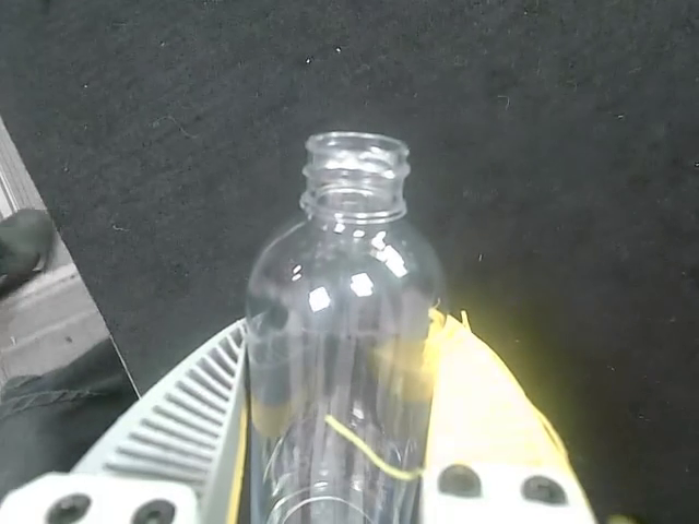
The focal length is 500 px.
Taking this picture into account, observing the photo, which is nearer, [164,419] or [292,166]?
[164,419]

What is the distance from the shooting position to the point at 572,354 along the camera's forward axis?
0.233 metres

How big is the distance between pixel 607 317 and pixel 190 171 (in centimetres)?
21.1

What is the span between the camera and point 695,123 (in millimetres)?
227

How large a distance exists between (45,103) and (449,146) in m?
0.204

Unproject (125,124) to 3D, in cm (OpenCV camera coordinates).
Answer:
(-10.6, -6.5, 25.0)

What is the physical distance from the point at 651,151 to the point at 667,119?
0.054 ft

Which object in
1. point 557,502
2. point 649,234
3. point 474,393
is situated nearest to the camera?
point 557,502

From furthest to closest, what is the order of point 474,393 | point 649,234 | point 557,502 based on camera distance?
point 649,234, point 474,393, point 557,502

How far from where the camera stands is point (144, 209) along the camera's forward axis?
9.83 inches

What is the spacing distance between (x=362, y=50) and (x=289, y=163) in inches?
2.50

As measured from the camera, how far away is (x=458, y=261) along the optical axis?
237mm

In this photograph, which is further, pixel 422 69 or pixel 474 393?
pixel 422 69

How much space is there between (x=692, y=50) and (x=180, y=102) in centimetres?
24.3

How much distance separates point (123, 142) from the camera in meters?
0.250

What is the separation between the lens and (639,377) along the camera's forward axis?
23.0cm

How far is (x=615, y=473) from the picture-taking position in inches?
9.15

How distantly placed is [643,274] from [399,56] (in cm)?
15.2

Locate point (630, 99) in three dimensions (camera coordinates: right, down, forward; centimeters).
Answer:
(13.5, -7.1, 23.0)

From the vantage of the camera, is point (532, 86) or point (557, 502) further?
point (532, 86)

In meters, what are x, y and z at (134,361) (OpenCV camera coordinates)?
(-0.102, 0.054, 0.252)

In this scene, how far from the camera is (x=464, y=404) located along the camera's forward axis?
0.318 feet

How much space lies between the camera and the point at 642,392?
9.08 inches
